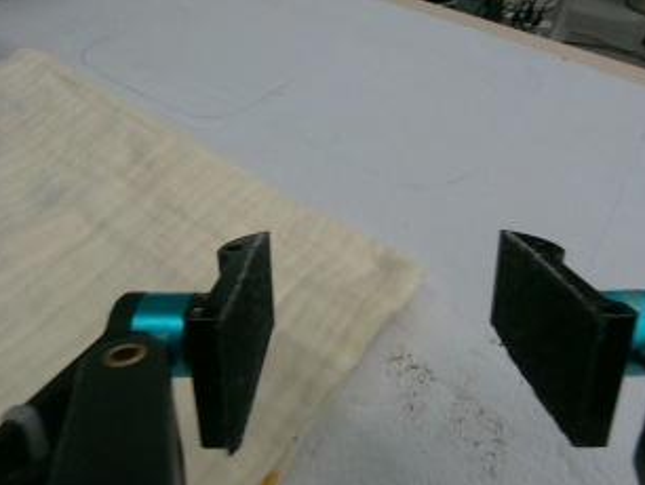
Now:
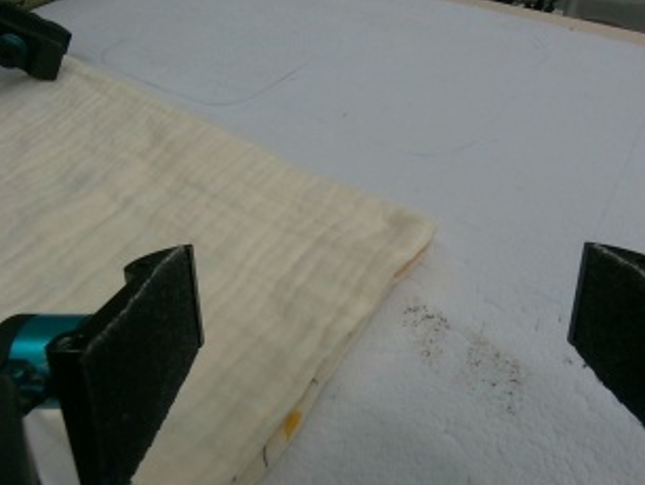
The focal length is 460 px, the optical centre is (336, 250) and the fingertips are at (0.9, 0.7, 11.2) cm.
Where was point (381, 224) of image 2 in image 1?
[369, 265]
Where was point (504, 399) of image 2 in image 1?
[487, 460]
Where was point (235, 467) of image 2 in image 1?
out of view
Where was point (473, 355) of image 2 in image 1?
[456, 410]
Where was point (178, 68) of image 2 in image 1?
[162, 75]
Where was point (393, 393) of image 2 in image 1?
[374, 451]
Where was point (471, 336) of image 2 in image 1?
[455, 389]
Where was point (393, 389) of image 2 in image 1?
[374, 446]
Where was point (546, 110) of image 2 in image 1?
[538, 145]
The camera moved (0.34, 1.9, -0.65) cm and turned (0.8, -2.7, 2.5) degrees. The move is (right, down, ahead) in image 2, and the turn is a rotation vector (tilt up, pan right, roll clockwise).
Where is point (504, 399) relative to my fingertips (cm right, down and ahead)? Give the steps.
Same point in image 1: (487, 460)
Lens distortion: small
Corrected for the turn = (487, 460) rotated by (-0.8, 2.7, -2.5) degrees = (522, 464)
Shift in y = 464 - 399 = 65 px
Pixels from centre = 464 - 250 = 214 px
Depth = (focal length * move down - pixels from centre * move ahead) / shift = (460 * 1.9 - 214 * (-0.65)) / 65 = (874 - (-139.1)) / 65 = 1013.1 / 65 = 15.6 cm
Right of the camera = (x - centre x) * depth / focal length = (504 - 336) * 15.6 / 460 = 5.7 cm
Down from the camera = (y - centre y) * depth / focal length = (399 - 250) * 15.6 / 460 = 5.1 cm
Offset = (right, down, depth) - fingertips = (5.7, 5.1, 15.6) - (0.9, 0.7, 11.2) = (4.8, 4.4, 4.4) cm
Would the fingertips close on that exact spot? no
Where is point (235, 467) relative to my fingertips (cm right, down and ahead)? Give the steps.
Same point in image 1: out of view, so can't triangulate
Depth ≈ 14.1 cm
Right of the camera = (x - centre x) * depth / focal length = (235 - 336) * 14.1 / 460 = -3.1 cm
Down from the camera = (y - centre y) * depth / focal length = (467 - 250) * 14.1 / 460 = 6.7 cm
Offset = (right, down, depth) - fingertips = (-3.1, 6.7, 14.1) - (0.9, 0.7, 11.2) = (-4.0, 6.0, 2.9) cm
Would the fingertips close on that exact spot? no
